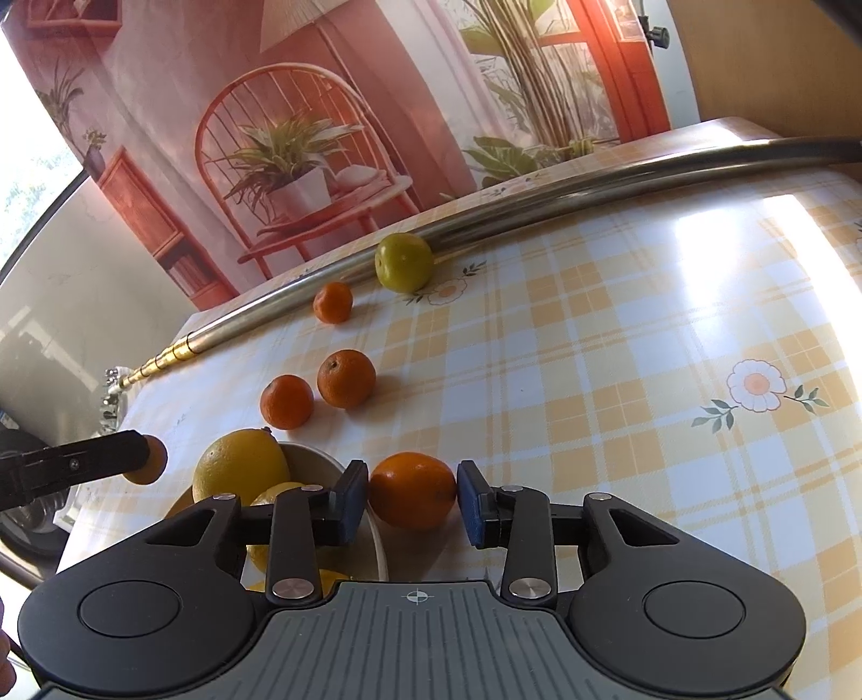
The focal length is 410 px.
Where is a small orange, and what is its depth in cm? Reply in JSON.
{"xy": [289, 397], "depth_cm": 25.4}
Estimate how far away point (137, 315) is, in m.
1.138
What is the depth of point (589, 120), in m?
0.523
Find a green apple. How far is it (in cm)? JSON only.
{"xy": [402, 258], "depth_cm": 29.0}
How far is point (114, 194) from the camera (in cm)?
75.6
